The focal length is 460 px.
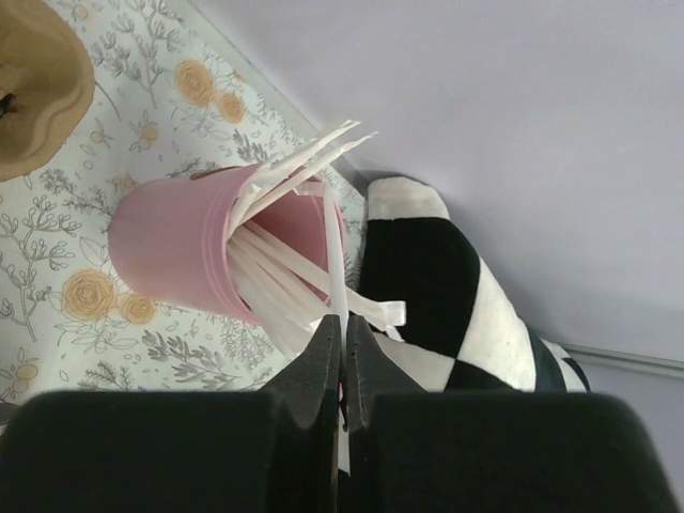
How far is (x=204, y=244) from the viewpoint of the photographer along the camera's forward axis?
10.71 inches

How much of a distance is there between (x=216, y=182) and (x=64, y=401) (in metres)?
0.272

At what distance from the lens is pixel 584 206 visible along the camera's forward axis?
0.495 m

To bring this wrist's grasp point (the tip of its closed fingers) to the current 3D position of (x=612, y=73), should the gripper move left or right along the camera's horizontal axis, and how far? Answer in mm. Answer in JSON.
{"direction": "right", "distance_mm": 197}

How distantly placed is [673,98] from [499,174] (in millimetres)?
183

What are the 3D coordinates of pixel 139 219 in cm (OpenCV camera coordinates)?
(-14.8, -2.7, 33.8)

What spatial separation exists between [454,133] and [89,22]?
32.5 centimetres

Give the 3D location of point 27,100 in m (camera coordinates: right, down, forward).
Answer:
(-0.191, -0.094, 0.281)

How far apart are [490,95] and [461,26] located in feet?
0.244

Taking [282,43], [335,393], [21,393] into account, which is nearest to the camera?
[335,393]

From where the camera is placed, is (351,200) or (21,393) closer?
(21,393)

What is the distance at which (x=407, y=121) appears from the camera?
1.523ft

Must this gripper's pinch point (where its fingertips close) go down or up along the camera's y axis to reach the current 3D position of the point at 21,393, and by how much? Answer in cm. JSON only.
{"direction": "down", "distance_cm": 7.6}

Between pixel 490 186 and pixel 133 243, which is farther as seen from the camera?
pixel 490 186

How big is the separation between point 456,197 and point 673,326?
456mm

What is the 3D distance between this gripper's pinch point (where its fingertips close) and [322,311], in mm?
113

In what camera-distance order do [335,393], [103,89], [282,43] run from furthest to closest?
[282,43] > [103,89] > [335,393]

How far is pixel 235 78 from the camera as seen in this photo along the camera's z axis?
44.4 centimetres

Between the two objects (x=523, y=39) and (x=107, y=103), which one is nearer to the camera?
(x=523, y=39)

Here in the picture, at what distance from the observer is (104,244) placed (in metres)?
0.362

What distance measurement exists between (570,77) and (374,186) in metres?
0.277

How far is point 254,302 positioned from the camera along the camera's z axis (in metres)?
0.267

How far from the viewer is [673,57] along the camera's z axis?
0.302 m

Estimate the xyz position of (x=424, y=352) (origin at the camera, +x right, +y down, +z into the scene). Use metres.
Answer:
(0.089, 0.103, 0.489)

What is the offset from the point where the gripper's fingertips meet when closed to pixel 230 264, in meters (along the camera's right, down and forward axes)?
(-0.069, -0.015, 0.131)

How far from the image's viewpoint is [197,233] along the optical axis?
278mm

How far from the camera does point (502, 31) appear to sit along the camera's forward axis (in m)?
0.330
